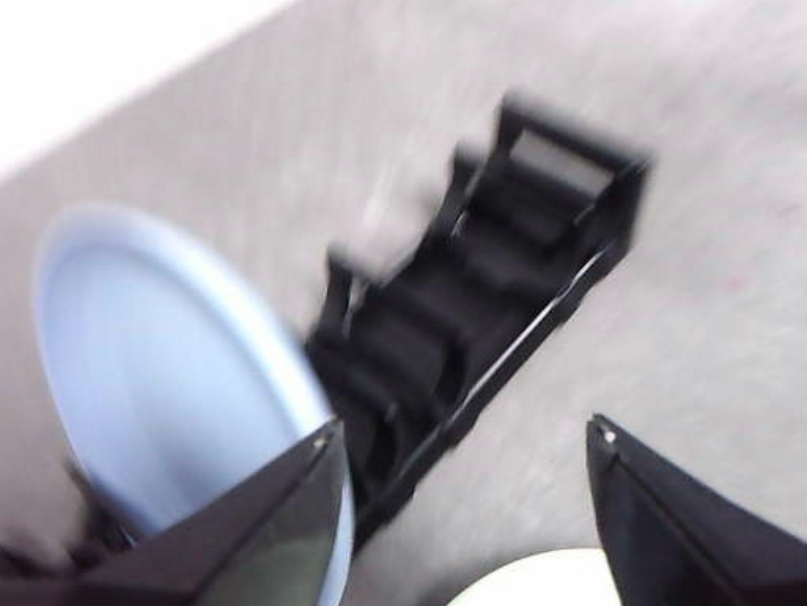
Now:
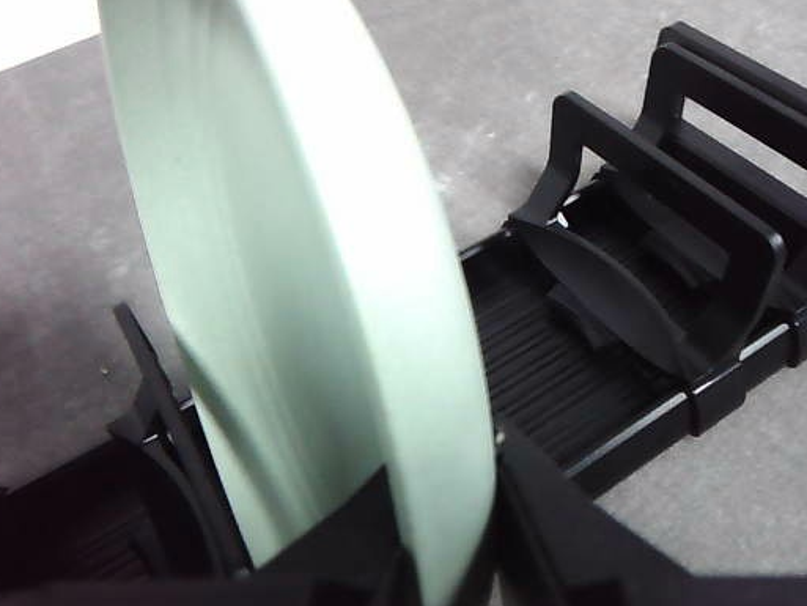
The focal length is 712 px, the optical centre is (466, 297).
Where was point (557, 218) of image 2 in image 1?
[456, 226]
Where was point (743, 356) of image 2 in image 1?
[577, 277]
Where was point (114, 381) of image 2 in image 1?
hidden
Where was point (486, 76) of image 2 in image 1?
[372, 131]
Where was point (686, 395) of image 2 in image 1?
[554, 304]
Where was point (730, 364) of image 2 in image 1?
[572, 283]
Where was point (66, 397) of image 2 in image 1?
hidden
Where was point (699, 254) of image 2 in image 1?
[542, 227]
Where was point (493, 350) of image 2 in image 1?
[440, 305]
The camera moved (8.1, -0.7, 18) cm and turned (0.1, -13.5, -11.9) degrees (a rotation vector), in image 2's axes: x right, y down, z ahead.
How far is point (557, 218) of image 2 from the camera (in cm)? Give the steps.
Match in image 1: (456, 226)
Lens distortion: small
Corrected for the turn = (456, 226) rotated by (-0.1, 13.5, 11.9) degrees = (641, 243)
Shift in x = 641 - 557 = 84 px
Pixels from centre = 641 - 466 = 175 px
Depth = (focal length * move right - pixels from centre * move ahead) / shift = (712 * 8.1 - 175 * 18) / 84 = (5767.2 - 3150) / 84 = 2617.2 / 84 = 31.2 cm
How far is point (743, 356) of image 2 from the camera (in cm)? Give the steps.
Match in image 1: (577, 277)
Lens distortion: small
Corrected for the turn = (577, 277) rotated by (-0.1, 13.5, 11.9) degrees = (759, 320)
Shift in y = 320 - 356 = -36 px
Pixels from centre = 320 - 297 = 23 px
Depth = (focal length * move down - pixels from centre * move ahead) / shift = (712 * (-0.7) - 23 * 18) / (-36) = (-498.4 - 414) / (-36) = -912.4 / (-36) = 25.3 cm
